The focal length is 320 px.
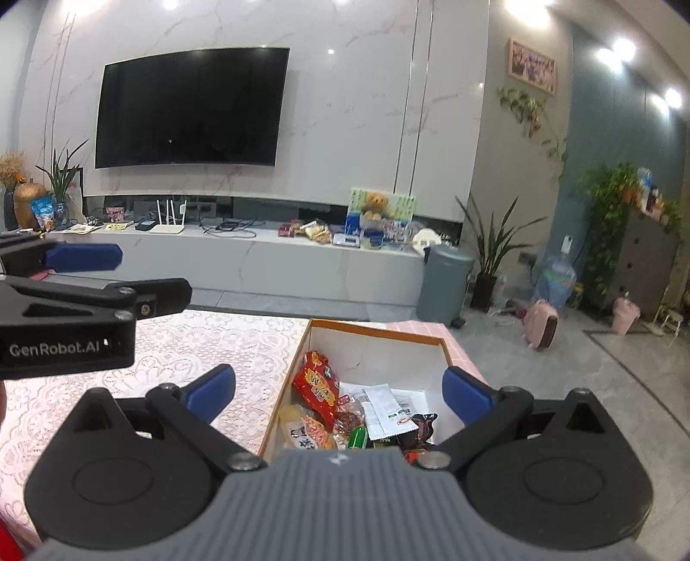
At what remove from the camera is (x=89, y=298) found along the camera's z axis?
0.092 meters

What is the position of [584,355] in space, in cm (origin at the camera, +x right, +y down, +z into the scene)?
(139.9, 36.3, 145.2)

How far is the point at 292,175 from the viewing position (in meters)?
1.718

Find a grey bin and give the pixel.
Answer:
[444, 280]

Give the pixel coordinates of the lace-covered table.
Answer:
(215, 345)

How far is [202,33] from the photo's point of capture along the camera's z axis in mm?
1278

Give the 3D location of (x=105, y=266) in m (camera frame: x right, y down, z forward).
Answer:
(-0.151, -0.017, 0.166)

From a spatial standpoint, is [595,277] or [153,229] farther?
[595,277]

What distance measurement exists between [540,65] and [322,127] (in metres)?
1.579

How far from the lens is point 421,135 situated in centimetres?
165.9

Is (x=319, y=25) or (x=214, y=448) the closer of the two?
(x=214, y=448)

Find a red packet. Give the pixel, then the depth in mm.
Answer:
(317, 386), 426 mm

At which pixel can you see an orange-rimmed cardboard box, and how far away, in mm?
(379, 334), 483 mm

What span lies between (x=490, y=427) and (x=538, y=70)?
2.435 metres

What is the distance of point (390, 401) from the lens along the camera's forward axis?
17.04 inches

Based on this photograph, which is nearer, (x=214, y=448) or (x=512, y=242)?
(x=214, y=448)

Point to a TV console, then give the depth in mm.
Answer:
(258, 259), 1638 mm

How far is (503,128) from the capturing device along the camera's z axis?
166.1cm

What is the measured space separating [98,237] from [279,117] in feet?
4.108

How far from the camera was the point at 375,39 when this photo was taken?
139.2 cm

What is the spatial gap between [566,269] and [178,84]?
2655mm

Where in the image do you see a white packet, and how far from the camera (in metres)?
(386,408), 0.420 metres

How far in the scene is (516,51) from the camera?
56.27 inches
